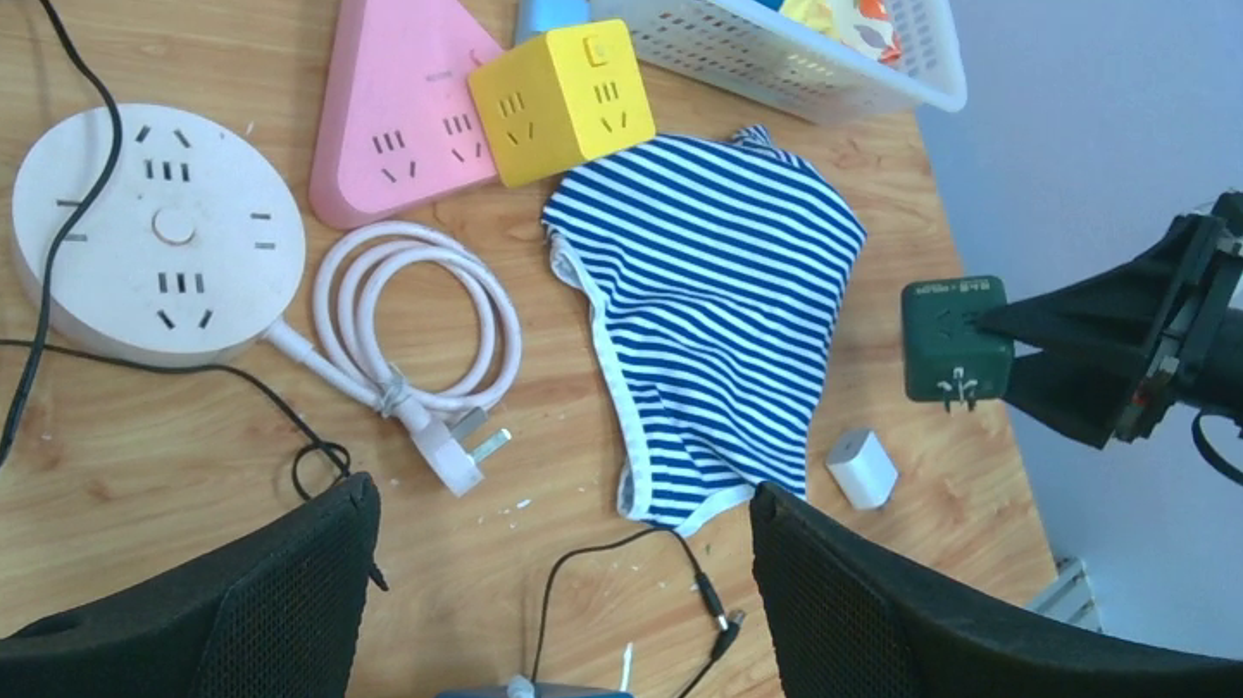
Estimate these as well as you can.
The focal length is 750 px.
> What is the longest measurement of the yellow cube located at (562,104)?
Approx. 80mm.
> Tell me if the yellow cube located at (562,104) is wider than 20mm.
Yes.
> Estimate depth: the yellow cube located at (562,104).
Approx. 334mm.
